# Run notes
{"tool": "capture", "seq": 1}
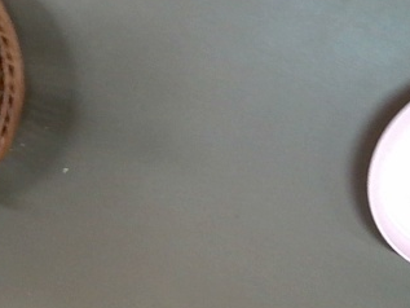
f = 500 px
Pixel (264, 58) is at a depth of 477 mm.
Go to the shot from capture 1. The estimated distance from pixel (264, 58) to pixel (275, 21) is 35 mm.
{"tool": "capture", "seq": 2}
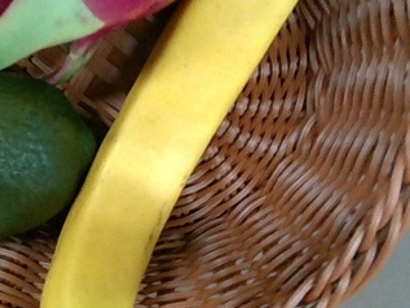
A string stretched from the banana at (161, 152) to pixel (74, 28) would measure 65 mm.
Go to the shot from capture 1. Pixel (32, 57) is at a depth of 473 mm.
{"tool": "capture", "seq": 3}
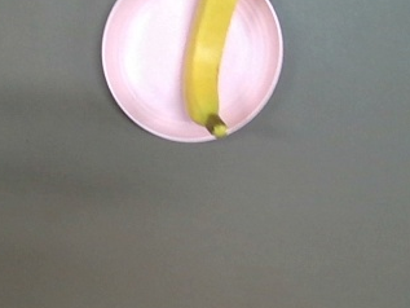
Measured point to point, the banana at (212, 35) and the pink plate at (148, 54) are 85 mm apart.
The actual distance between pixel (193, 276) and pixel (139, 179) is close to 143 mm.
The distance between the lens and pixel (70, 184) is 596 mm.
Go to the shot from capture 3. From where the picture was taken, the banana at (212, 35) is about 518 mm away.
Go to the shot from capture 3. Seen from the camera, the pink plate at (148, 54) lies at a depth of 562 mm.
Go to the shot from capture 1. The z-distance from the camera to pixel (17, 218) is 517 mm.
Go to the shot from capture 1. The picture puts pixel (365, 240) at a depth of 525 mm.
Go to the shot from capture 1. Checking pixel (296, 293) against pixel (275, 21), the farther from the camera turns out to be pixel (296, 293).
